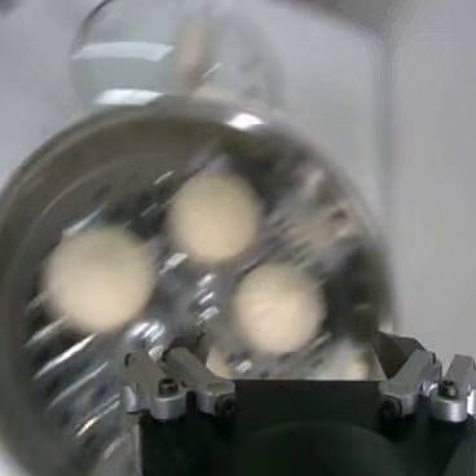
More than 10 cm wide: is that true of the baozi?
no

The steamer or the baozi, farther from camera?
The baozi, it's more distant.

